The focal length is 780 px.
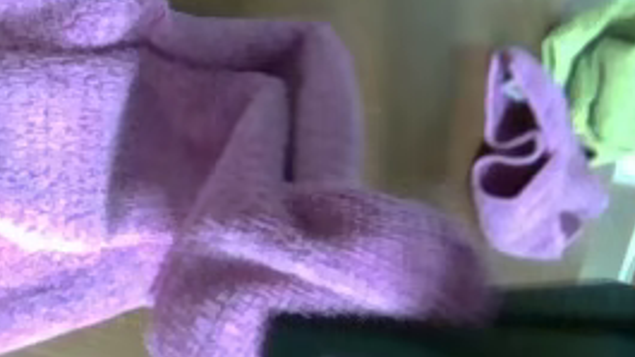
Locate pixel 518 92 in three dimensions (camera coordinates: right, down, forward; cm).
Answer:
(13.6, -6.1, 58.6)

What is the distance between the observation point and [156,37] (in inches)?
10.55

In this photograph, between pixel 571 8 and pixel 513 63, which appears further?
pixel 571 8

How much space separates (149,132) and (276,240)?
0.098 m

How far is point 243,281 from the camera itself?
19.4 cm

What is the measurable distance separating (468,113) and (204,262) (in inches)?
15.86

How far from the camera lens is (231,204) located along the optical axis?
20.5cm

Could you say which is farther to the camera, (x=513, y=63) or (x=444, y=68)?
(x=513, y=63)

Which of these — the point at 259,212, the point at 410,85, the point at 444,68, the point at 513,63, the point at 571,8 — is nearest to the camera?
the point at 259,212

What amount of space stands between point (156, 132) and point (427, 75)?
259 millimetres

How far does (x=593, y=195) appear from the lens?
76.0 centimetres

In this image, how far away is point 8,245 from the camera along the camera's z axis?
233mm

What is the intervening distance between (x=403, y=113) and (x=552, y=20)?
0.854ft

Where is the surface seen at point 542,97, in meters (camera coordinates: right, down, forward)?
(0.155, -0.059, 0.598)

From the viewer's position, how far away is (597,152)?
752mm

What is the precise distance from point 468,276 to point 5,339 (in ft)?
0.494

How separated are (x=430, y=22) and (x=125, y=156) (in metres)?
0.268

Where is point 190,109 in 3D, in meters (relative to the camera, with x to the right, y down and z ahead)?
(-0.047, -0.025, 0.282)

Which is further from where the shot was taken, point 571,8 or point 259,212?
point 571,8

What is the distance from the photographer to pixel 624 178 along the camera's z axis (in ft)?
3.838

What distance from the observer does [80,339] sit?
0.284 metres

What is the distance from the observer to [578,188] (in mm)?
708

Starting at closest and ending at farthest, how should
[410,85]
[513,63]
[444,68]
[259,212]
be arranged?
1. [259,212]
2. [410,85]
3. [444,68]
4. [513,63]
